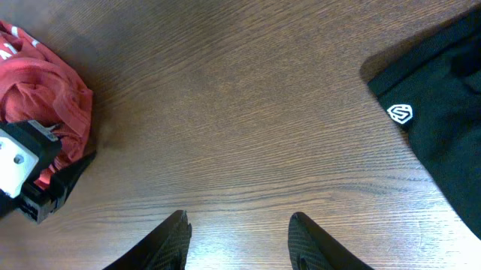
hand lateral shift for the small white logo ... right 125 millimeters
lateral move to align with the red fabric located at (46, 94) ... left 242 millimeters
the small white logo up/down offset (gripper frame) ... up 9 millimeters
